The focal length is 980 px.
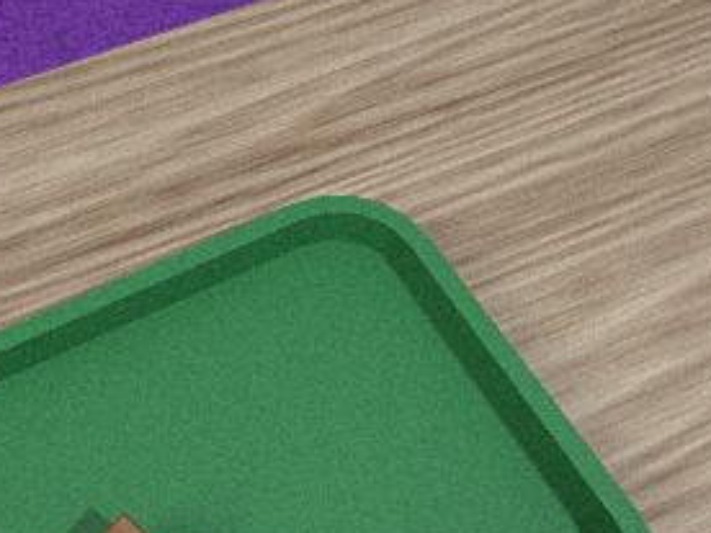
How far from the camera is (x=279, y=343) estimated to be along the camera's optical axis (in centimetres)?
28.9

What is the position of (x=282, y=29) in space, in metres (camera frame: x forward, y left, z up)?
(0.359, 0.027, 0.087)

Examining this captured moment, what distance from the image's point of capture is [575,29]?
1.213ft

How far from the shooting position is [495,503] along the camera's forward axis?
0.890 ft

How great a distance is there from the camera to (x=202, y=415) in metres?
0.274

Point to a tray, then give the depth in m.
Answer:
(191, 418), 0.274 m

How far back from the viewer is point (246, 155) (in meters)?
0.327

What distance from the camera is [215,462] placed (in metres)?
0.268

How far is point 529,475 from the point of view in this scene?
276mm

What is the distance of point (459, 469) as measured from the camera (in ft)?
0.902

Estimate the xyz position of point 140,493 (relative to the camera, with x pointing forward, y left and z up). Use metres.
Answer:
(0.261, 0.058, -0.061)
